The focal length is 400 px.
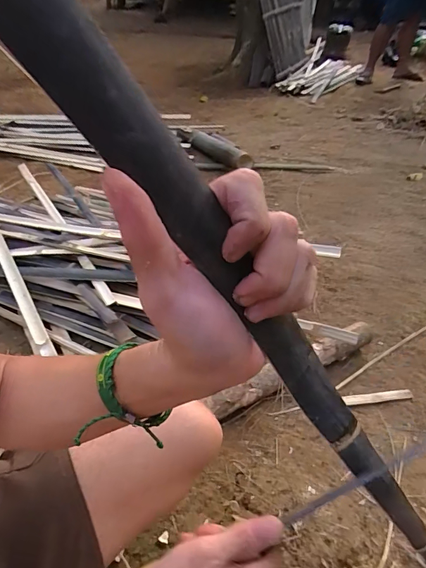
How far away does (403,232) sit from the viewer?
1618 mm

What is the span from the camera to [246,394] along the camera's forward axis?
2.810ft

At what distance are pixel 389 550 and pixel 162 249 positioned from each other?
2.475ft

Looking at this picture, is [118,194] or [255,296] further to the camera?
[255,296]

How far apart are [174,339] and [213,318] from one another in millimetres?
24

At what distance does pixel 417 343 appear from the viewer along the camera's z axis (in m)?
1.115

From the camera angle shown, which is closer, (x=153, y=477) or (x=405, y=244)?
(x=153, y=477)

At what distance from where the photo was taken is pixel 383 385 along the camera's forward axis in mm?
988

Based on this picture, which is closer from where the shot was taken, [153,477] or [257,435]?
[153,477]

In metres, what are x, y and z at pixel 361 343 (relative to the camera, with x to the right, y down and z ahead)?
(0.377, 0.161, 1.039)

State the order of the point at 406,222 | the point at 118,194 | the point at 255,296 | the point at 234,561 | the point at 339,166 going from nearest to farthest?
the point at 118,194
the point at 255,296
the point at 234,561
the point at 406,222
the point at 339,166

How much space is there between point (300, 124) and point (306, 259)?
273.6 cm

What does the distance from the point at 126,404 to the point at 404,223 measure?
166.4 centimetres

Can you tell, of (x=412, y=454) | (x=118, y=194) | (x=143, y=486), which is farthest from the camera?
(x=412, y=454)

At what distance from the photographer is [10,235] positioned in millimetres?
1231

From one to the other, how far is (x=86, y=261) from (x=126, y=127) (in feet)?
3.333

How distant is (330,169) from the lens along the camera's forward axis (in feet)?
6.808

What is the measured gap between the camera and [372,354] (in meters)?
1.065

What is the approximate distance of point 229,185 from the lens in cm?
20.0

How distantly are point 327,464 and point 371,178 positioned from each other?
5.129 ft

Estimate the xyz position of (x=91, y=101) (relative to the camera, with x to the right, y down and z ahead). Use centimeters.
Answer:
(-4.8, -7.0, 16.1)

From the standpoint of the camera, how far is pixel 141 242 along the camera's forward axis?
174 millimetres

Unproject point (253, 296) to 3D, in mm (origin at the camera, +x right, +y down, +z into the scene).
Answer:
(21, 8, 212)
